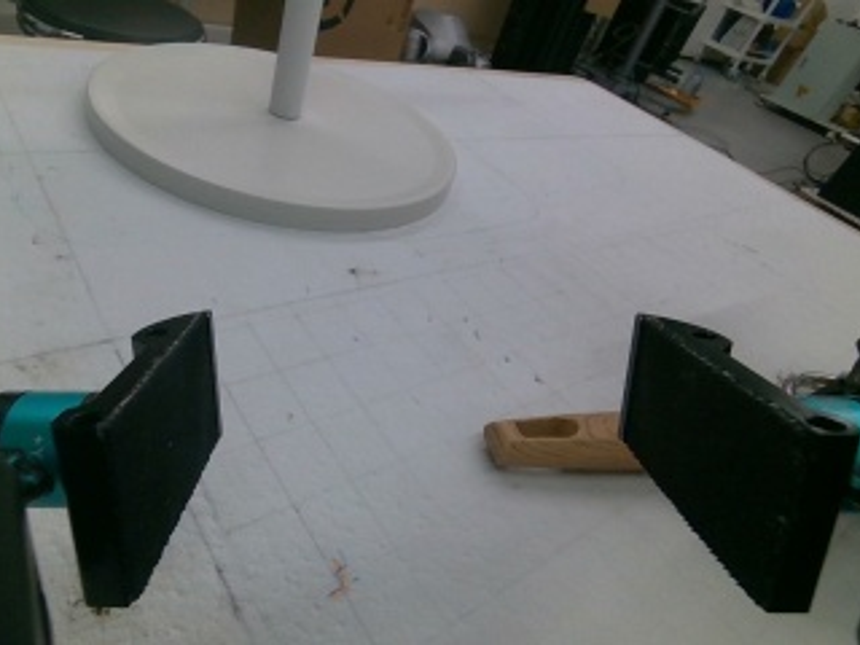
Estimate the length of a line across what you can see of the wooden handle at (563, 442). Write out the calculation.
Actual span ≈ 1.8 cm
Opposite edges: (563, 415), (563, 468)
Span in pixels = 468 − 415 = 53 px
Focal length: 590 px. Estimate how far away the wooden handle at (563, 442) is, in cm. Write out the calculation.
Distance = focal length × actual span ÷ span in pixels = 590 × 1.8 ÷ 53 = 20.0 cm
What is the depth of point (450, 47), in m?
2.372
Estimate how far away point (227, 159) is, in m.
0.280
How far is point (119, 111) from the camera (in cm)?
28.9
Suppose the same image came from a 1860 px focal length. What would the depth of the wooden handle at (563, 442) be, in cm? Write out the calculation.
Distance = focal length × actual span ÷ span in pixels = 1860 × 1.8 ÷ 53 = 63.2 cm
